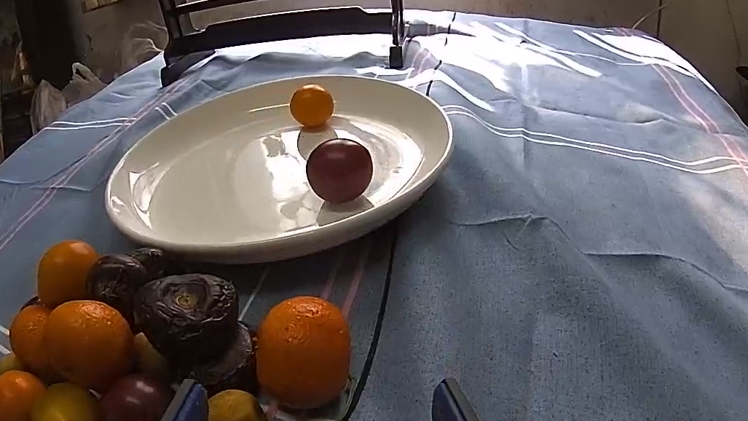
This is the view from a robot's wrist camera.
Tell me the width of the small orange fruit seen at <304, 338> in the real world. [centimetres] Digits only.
3.7
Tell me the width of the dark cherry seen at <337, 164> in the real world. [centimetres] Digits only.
4.1
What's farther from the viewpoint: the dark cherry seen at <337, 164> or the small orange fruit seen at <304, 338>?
dark cherry
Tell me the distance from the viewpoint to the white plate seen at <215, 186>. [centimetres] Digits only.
33.0
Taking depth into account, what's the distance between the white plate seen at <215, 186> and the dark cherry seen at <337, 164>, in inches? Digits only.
4.4
